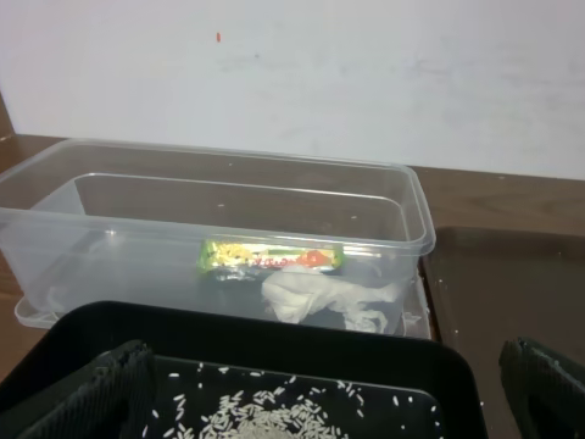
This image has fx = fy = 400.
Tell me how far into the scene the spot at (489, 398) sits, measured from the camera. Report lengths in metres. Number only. 0.263
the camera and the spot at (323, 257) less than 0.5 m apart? yep
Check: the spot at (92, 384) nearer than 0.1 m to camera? yep
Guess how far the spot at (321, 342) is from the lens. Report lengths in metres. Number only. 0.273
